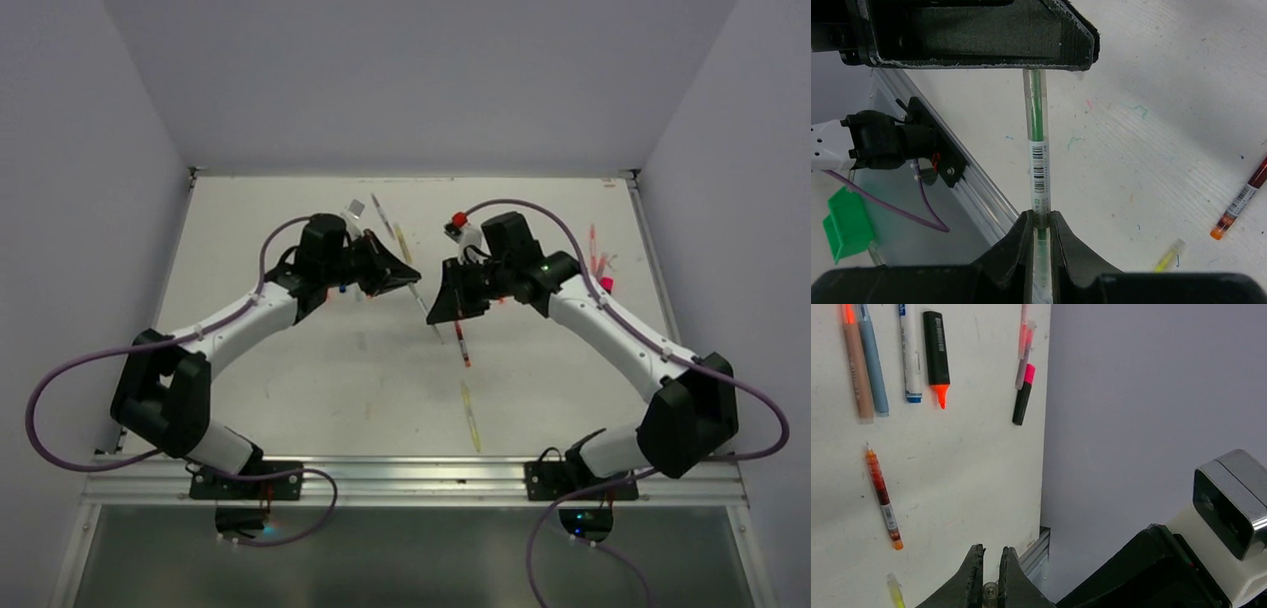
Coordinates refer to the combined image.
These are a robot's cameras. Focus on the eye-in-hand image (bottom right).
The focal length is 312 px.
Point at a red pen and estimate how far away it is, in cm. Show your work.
Location: (883, 495)
Opposite edges: (866, 443), (898, 549)
Apparent span = √((898 − 866)² + (549 − 443)²) = 111 px
True span ≈ 11.8 cm
Distance = focal length × true span / apparent span = 312 × 11.8 / 111 = 33.2 cm
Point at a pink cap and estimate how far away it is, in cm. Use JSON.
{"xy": [1029, 375], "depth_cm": 54.5}
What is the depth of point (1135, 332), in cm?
59.6
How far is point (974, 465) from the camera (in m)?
0.46
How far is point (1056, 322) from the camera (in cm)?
65.0
